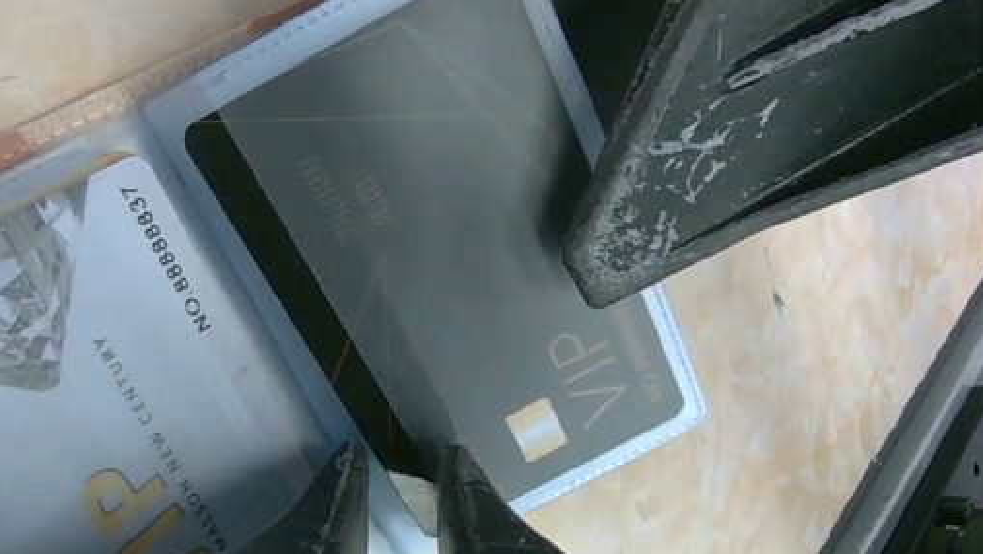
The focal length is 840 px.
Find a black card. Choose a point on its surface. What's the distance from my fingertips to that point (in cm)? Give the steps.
Where the fingertips would meet: at (400, 465), depth ≈ 14.9 cm
Black card: at (395, 162), depth ≈ 13.8 cm
Forward = object depth - fingertip depth = 13.8 - 14.9 = -1.1 cm
Right of the fingertips ≈ -0.1 cm
Down from the fingertips ≈ -5.1 cm
Straight-line distance = sqrt(forward^2 + right^2 + down^2) = sqrt((-1.1)^2 + (-0.1)^2 + (-5.1)^2) = 5.2 cm
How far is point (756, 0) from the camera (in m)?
0.11
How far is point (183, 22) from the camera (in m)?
0.14
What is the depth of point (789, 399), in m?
0.27
